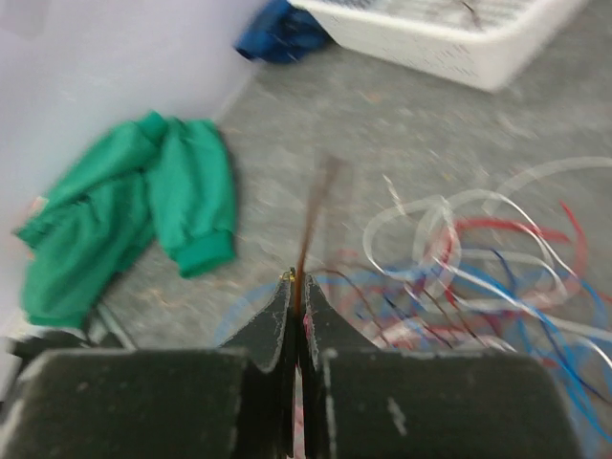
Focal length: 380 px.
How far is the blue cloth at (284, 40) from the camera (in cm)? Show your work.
True size ≈ 9.4 cm
Edges: (256, 18), (303, 56)
Size in pixels = √((303 - 256)² + (56 - 18)²) = 60 px
Depth = focal length × true size / size in pixels = 380 × 9.4 / 60 = 59.5 cm
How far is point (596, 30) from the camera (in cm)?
39.4
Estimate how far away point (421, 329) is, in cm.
32.5
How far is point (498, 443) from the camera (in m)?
0.029
